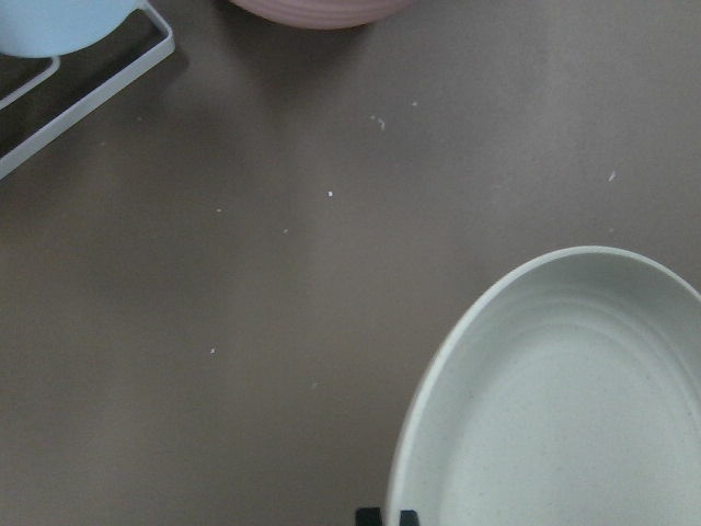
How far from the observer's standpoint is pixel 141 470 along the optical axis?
26.5 cm

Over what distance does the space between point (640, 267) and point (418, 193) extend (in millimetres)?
139

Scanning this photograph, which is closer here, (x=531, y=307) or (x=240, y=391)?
(x=531, y=307)

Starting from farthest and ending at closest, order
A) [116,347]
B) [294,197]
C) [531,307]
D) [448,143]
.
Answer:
[448,143]
[294,197]
[116,347]
[531,307]

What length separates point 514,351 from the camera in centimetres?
20.4

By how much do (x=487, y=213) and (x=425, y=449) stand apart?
0.609 ft

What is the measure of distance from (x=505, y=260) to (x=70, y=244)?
0.25m

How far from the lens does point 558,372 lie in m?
0.21

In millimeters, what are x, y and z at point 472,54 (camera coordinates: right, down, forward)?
(80, -139, 334)

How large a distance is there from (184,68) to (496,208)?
0.679ft

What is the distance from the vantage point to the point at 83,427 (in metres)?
0.26

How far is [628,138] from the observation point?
0.35 m

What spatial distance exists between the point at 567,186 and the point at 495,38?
0.360 feet

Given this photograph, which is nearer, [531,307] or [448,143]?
[531,307]

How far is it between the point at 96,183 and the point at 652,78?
0.38 meters

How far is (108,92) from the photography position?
280mm

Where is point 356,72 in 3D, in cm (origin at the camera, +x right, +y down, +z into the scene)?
(0.4, -11.9, 31.5)

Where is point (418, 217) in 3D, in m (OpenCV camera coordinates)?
(0.042, -0.029, 0.314)

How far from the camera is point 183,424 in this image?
27.2 cm

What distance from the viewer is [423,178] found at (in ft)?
1.04

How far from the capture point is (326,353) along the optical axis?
292mm

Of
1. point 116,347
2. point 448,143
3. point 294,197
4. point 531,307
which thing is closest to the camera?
point 531,307

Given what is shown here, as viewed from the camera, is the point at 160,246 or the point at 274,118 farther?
the point at 274,118
